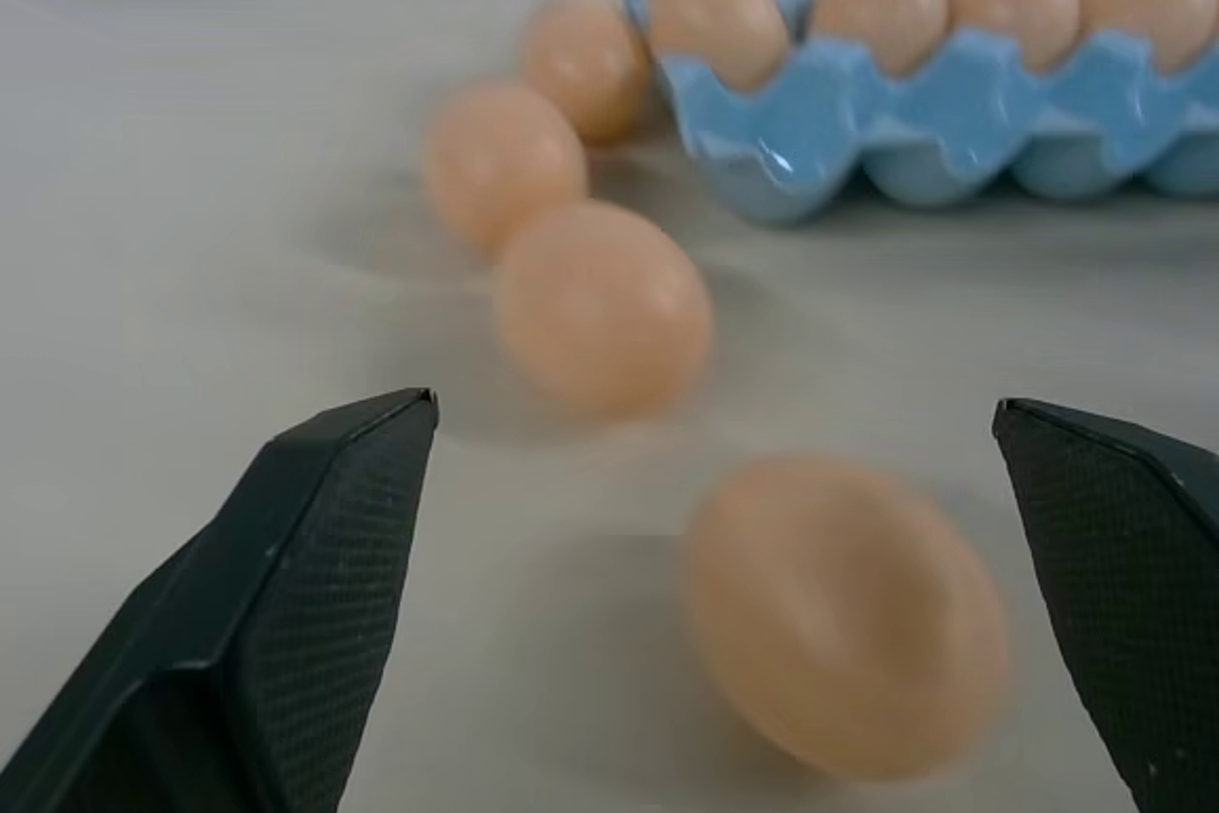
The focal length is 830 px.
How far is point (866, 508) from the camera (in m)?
0.12
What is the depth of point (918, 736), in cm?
9.9
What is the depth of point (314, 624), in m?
0.07
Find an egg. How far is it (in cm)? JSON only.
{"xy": [843, 613], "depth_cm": 10.4}
